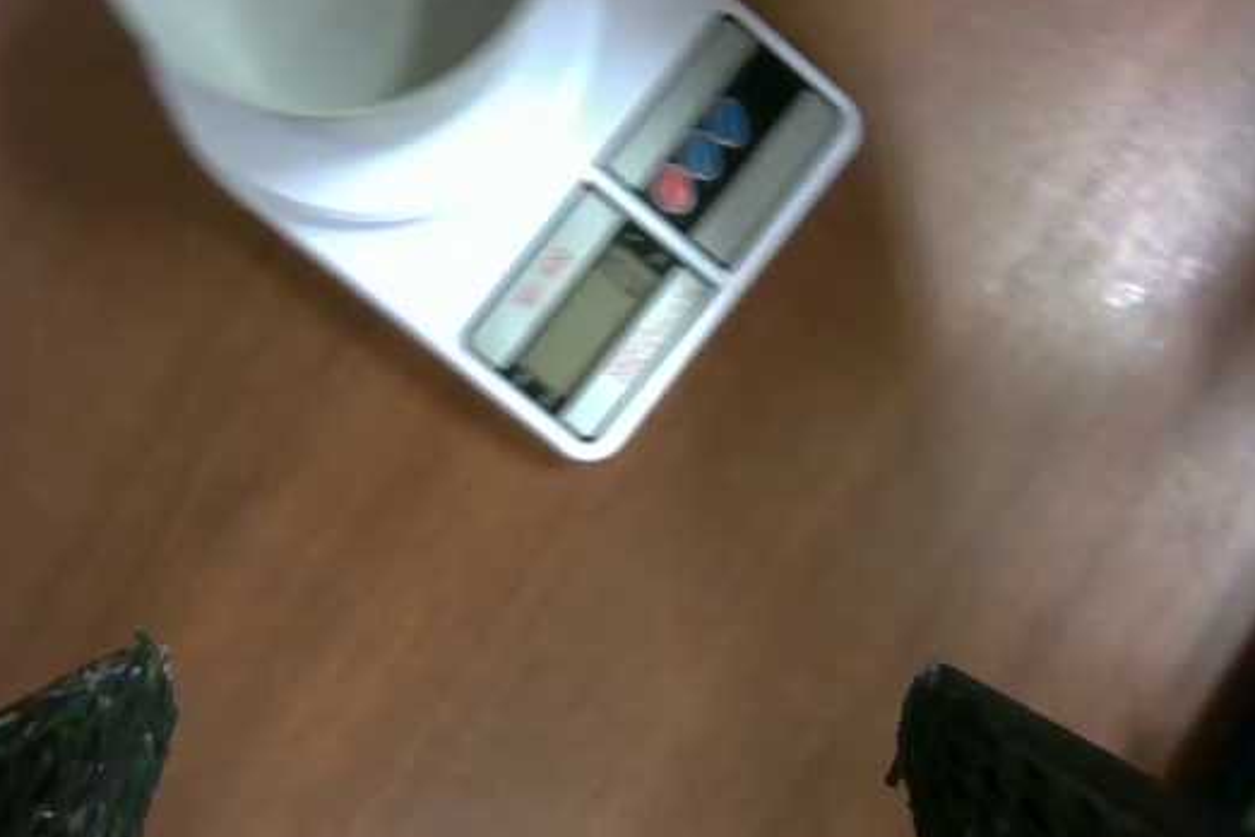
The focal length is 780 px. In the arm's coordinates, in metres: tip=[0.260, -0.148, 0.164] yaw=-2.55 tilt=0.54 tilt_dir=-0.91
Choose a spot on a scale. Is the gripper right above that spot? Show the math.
Scale: pixel (556, 222)
Spot straight below the gripper: (566, 564)
Error right in the picture ≈ -0.004 m
Error up in the picture ≈ 0.111 m
Picture right, in the arm's axes = (cos(yaw), sin(yaw)) = (cos(-2.55), sin(-2.55)) = (-0.830, -0.558)
Picture up, in the arm's axes = (-sin(yaw), cos(yaw)) = (0.558, -0.830)
Move = error right × picture right + error up × picture up = -0.004 × (-0.830, -0.558) + 0.111 × (0.558, -0.830) = (0.065, -0.090) m
Target = tip + move = (0.260, -0.148) + (0.065, -0.090) = (0.325, -0.238) m
Length of the move = √(0.065² + (-0.090)²) = 0.111 m
Lined up (within 0.02 m)? 0.111 ≥ 0.02, so no
